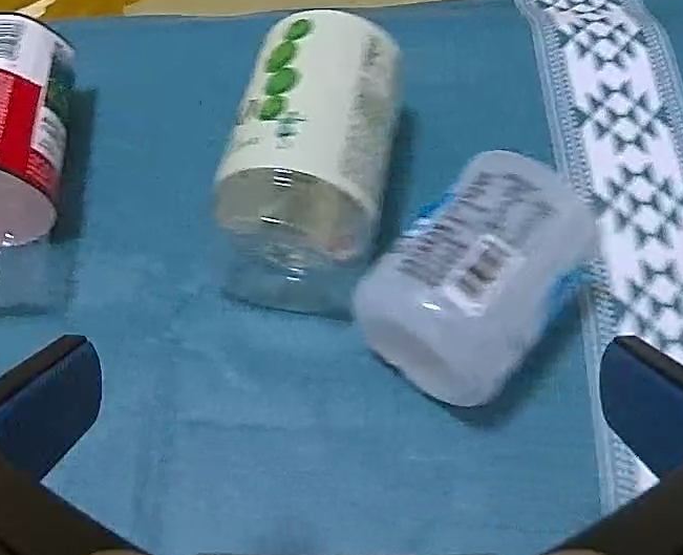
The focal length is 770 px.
Quick one: depth of pixel (253,45)?
Roughly 367 mm
Of pixel (593,35) and pixel (306,428), is the latter farther from the camera? Write 1 for yes and 0 for no.
0
Estimate depth: pixel (377,515).
Roughly 264 mm
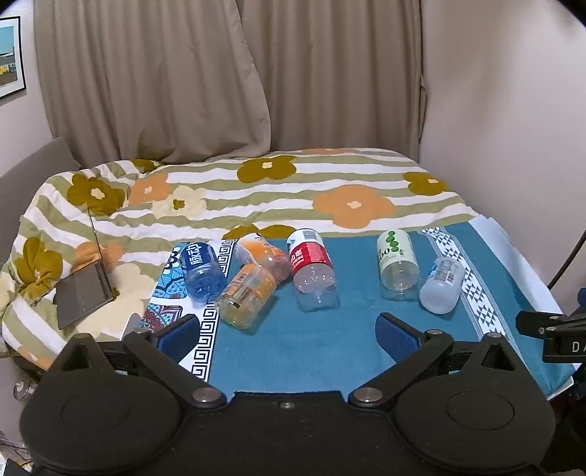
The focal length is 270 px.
Quick one: depth of pixel (84,167)?
Roughly 1284 mm
Of pixel (279,148) and pixel (234,193), is the latter farther from the camera? Write 1 for yes and 0 for no.
0
Estimate depth: pixel (94,156).
Roughly 1257 mm
